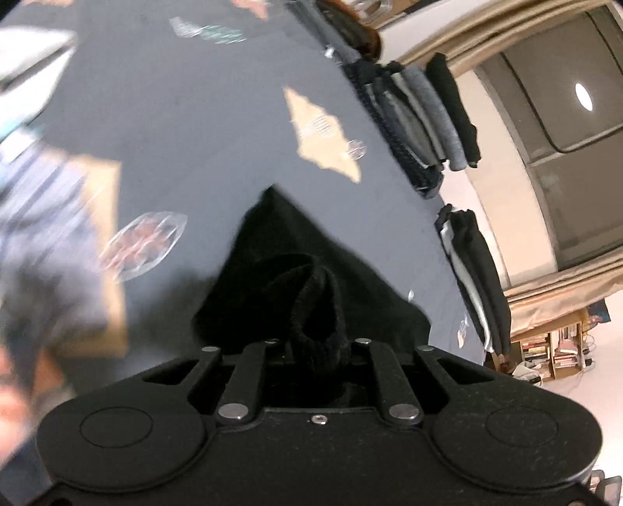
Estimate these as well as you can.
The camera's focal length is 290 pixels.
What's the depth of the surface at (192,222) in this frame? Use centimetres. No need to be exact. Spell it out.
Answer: Twenty-eight centimetres
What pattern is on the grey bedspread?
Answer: It has scattered beige angular patches and pale leaf-like shapes.
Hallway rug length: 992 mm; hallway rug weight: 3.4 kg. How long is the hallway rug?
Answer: The hallway rug is 992 mm long.
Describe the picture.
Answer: A black gripper holds a piece of black cloth over a grey patterned bedspread, with folded clothes along the far edge and a curtained window and a bookshelf beyond.
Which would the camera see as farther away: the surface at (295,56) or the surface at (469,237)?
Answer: The surface at (469,237)
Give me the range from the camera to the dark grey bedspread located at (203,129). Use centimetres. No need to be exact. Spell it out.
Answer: Thirty-three centimetres
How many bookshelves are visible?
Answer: Just one.
